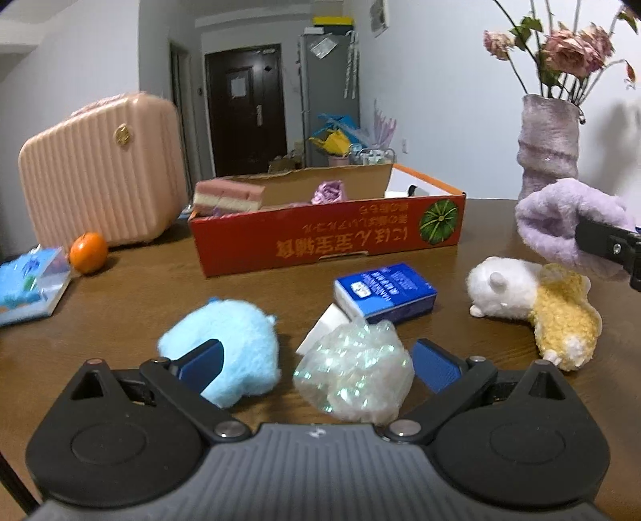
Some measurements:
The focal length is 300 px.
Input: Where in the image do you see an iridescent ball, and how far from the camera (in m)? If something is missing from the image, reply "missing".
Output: (355,373), 0.14 m
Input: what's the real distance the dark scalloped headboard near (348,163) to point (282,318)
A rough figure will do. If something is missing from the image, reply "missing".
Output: missing
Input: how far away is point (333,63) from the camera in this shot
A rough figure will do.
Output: 2.40 m
